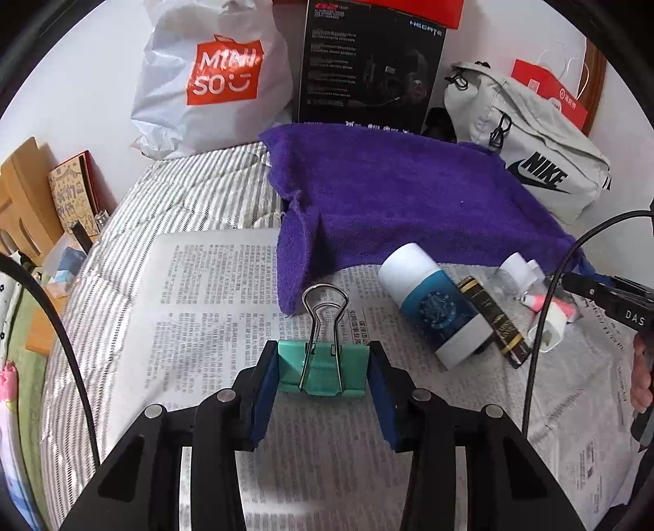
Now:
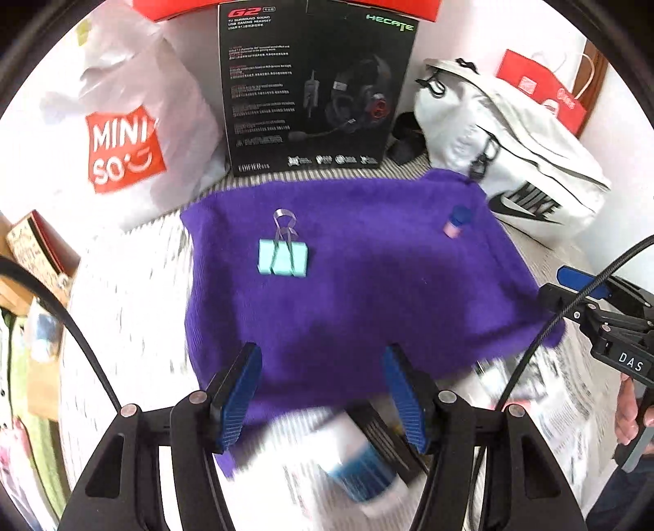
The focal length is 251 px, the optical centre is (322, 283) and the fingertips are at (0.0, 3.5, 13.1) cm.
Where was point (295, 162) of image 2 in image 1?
[351, 125]
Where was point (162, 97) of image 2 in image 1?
[273, 39]
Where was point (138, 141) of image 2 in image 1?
[245, 65]
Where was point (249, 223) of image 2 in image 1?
[320, 146]
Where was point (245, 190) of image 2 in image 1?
[317, 125]
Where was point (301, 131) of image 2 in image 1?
[358, 100]
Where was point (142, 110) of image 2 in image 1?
[257, 43]
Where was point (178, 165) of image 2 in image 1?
[264, 99]
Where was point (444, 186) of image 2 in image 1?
[471, 151]
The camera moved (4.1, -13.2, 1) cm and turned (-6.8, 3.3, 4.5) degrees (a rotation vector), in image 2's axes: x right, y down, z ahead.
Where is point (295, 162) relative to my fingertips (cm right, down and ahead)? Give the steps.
Same point in image 1: (351, 125)
Lens distortion: too large to triangulate
Depth by eye ≈ 30.0 cm
Right of the camera ≈ -3.6 cm
Down from the camera ≈ -15.9 cm
Offset = (right, down, depth) - fingertips = (-3.6, -15.9, 30.0) - (0.0, 3.5, 13.1) = (-3.6, -19.4, 16.9) cm
Between the fingers? no
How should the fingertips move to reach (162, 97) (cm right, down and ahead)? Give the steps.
Same point in image 1: (273, 39)
Lens distortion: too large to triangulate
Depth by eye ≈ 12.6 cm
Right of the camera ≈ -12.7 cm
Down from the camera ≈ -14.8 cm
Offset = (right, down, depth) - fingertips = (-12.7, -14.8, 12.6) - (0.0, 3.5, 13.1) = (-12.7, -18.3, -0.5) cm
Between the fingers? no
